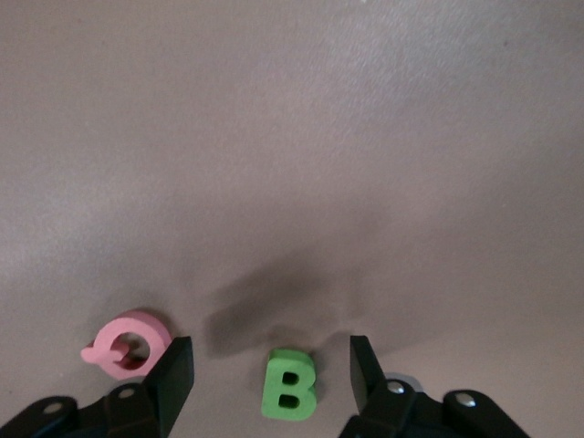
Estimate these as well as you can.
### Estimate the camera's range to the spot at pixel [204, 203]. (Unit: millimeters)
That's 153 millimeters.

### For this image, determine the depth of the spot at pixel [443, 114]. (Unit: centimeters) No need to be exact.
14 centimeters or so.

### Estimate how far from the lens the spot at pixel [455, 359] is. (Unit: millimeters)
It's roughly 165 millimeters from the lens.

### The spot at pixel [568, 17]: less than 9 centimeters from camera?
No

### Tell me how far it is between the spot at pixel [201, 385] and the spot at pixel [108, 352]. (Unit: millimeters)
Best guess: 45 millimeters.

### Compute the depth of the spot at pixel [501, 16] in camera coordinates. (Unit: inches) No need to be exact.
Roughly 5 inches.

